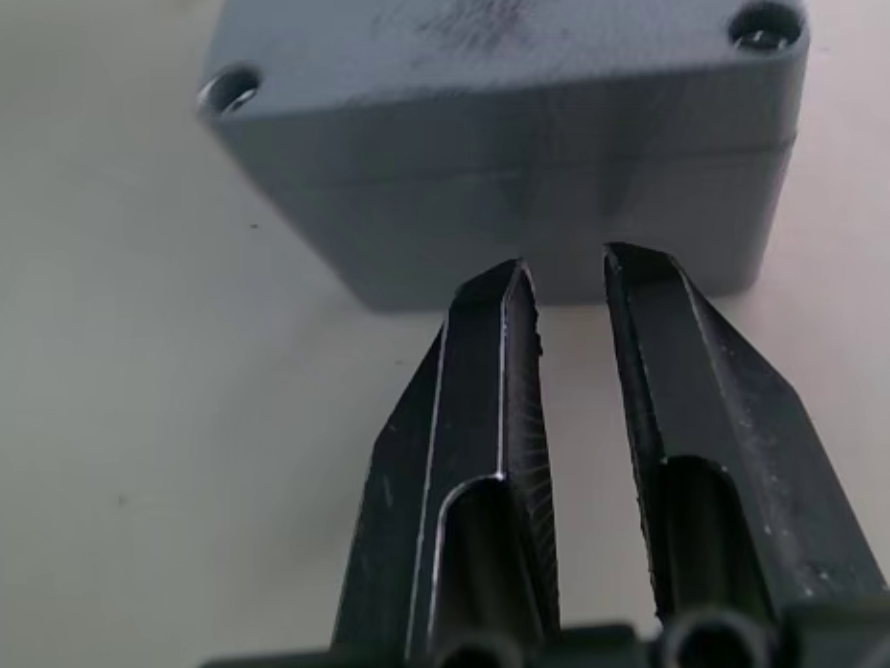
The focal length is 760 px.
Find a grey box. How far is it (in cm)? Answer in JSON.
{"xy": [511, 33], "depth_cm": 8.5}
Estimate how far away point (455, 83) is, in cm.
8.3
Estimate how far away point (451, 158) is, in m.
0.09
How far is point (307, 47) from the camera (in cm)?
9.2
